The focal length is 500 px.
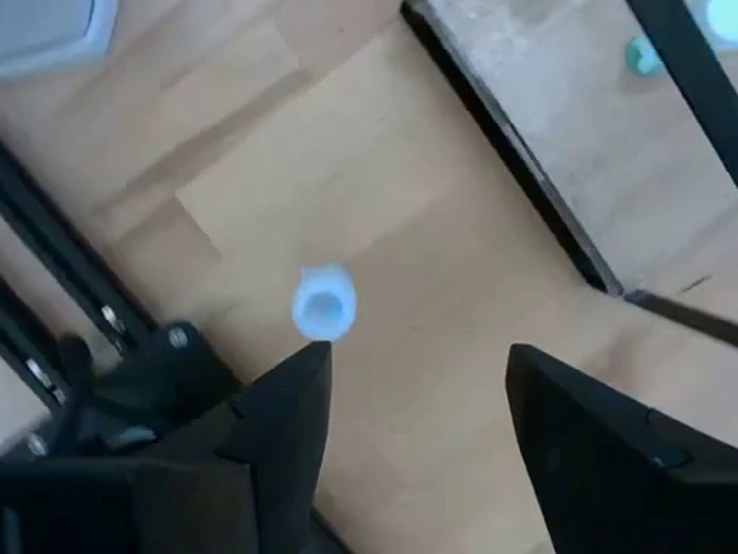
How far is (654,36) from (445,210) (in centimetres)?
18.7

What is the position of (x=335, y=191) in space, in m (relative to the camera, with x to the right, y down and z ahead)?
(-0.020, -0.051, 0.299)

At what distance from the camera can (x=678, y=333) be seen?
32.0 centimetres

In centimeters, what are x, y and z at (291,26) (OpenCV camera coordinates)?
(-4.4, -14.2, 28.3)

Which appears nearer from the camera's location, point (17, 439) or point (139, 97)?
point (139, 97)

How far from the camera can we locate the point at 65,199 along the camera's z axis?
11.59 inches

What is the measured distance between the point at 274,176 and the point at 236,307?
8.3cm

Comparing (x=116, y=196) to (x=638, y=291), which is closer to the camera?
(x=638, y=291)

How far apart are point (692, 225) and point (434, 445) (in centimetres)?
20.1

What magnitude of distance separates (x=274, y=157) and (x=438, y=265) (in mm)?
118

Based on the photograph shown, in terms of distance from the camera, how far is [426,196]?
301 millimetres

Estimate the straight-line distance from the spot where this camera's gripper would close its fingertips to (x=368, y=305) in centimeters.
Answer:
20.1

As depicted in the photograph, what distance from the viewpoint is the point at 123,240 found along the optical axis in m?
0.299

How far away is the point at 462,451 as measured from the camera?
32.8cm

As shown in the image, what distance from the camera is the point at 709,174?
0.260 meters

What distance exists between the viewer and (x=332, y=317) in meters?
0.247

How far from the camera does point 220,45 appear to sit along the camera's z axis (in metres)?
0.284

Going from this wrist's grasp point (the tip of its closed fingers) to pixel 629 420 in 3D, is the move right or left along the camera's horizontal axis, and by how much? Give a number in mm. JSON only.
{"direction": "right", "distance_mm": 24}

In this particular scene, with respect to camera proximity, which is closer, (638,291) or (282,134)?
(638,291)

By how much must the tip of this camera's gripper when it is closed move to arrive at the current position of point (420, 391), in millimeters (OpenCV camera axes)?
(21, 54, 211)

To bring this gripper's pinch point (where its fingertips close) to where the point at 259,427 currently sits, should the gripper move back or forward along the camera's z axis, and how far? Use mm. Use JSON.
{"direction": "back", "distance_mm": 42}

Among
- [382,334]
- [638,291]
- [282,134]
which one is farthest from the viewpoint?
[382,334]

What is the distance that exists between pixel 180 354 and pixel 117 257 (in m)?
0.073

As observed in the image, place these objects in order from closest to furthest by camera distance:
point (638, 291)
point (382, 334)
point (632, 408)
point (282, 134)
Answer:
1. point (632, 408)
2. point (638, 291)
3. point (282, 134)
4. point (382, 334)

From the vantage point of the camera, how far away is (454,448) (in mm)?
327

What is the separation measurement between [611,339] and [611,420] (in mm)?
280

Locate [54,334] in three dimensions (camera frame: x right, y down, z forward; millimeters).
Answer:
(-191, 35, 303)
